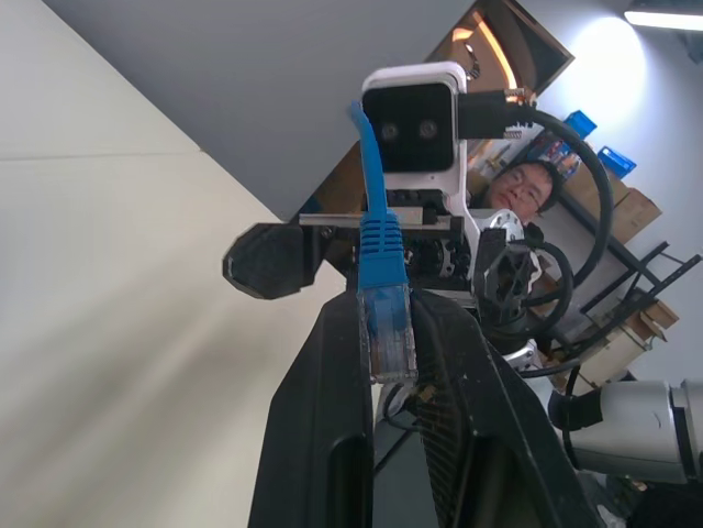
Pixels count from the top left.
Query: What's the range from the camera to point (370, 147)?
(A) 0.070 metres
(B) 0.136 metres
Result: B
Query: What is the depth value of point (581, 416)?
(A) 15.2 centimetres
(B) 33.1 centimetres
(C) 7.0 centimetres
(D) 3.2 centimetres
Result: B
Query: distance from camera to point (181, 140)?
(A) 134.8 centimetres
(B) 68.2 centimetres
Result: B
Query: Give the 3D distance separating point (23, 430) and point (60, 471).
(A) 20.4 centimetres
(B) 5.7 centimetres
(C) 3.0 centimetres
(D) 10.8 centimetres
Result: C
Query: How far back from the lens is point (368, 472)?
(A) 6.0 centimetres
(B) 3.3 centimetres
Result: A
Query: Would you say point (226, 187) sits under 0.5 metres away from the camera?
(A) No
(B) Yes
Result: A
